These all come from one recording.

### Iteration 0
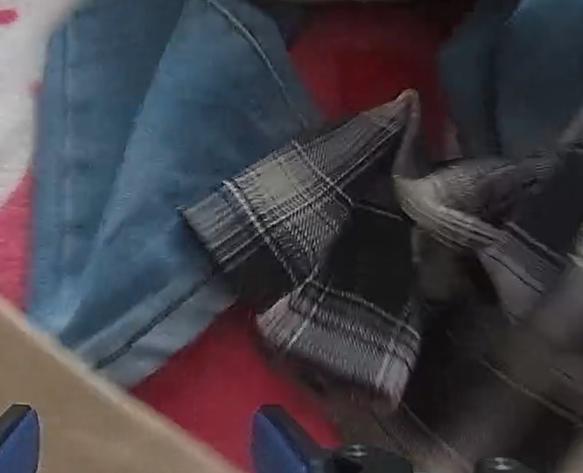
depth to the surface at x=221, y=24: 0.215 m

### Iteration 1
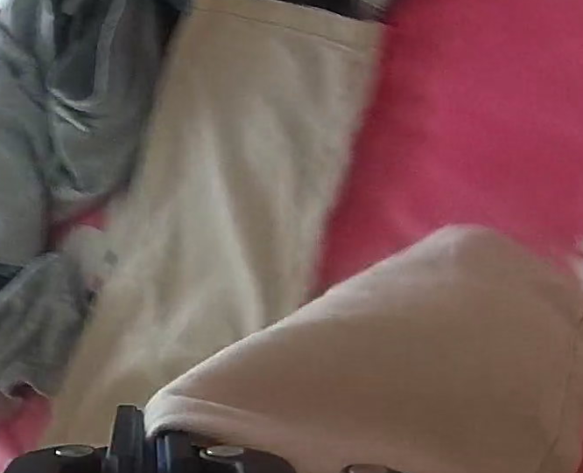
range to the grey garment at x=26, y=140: 0.513 m
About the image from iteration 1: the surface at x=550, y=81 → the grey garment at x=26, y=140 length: 0.409 m
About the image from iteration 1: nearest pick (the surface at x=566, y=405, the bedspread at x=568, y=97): the surface at x=566, y=405

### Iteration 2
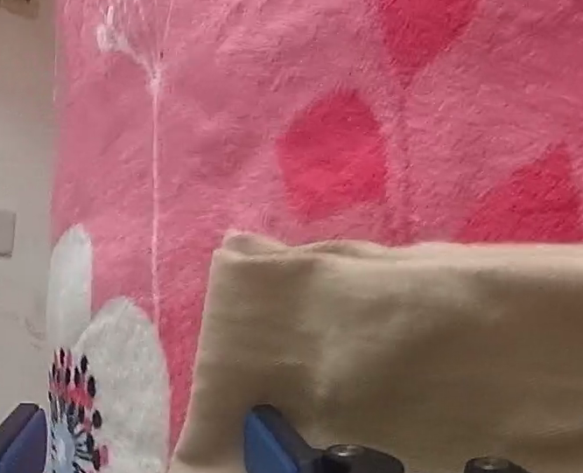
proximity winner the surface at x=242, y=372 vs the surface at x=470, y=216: the surface at x=242, y=372
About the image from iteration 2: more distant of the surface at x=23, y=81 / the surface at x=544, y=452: the surface at x=23, y=81
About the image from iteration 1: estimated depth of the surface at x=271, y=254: 0.371 m
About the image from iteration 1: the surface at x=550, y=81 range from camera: 0.298 m
